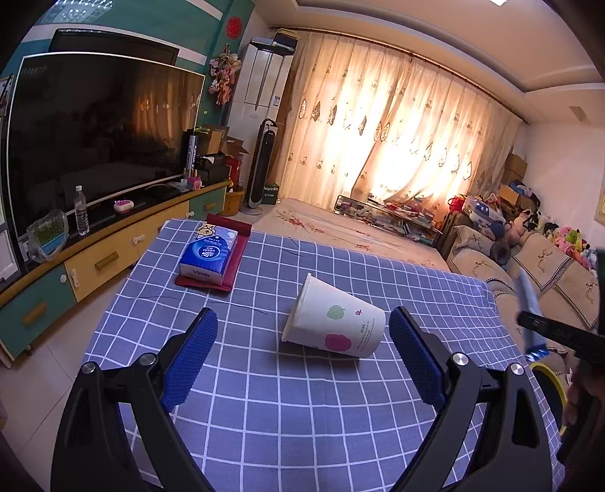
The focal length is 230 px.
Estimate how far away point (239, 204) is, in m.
2.225
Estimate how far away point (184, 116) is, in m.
1.387
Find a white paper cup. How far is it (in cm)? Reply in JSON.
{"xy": [326, 318], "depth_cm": 18.8}
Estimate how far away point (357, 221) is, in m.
2.407
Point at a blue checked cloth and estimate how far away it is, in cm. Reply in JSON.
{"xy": [272, 416], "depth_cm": 14.5}
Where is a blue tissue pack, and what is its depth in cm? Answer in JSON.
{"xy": [204, 260], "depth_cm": 24.4}
